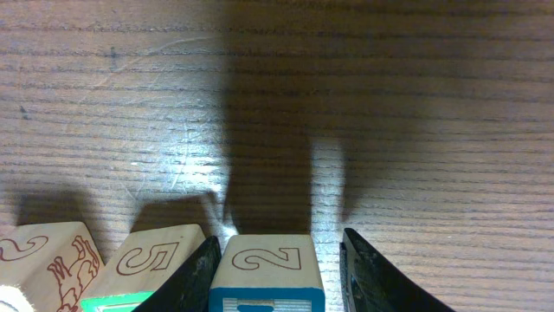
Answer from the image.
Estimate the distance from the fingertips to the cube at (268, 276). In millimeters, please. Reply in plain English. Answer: Distance from the claw tips to the cube at (268, 276) is estimated at 14 millimeters.
